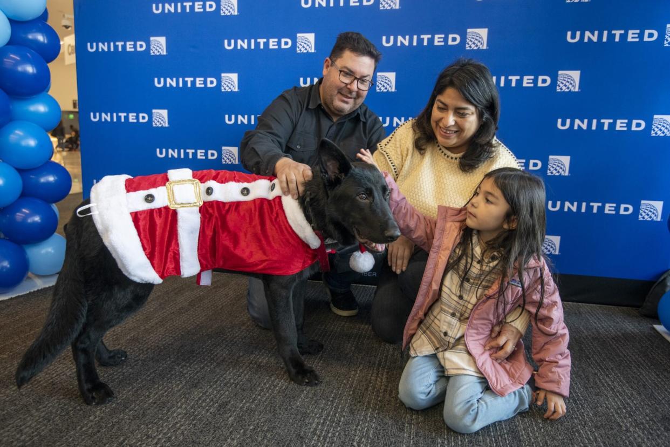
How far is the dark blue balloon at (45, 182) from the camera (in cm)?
258.4
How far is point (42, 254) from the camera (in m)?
2.60
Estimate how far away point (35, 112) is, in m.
2.50
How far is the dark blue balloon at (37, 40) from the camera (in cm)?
245.9
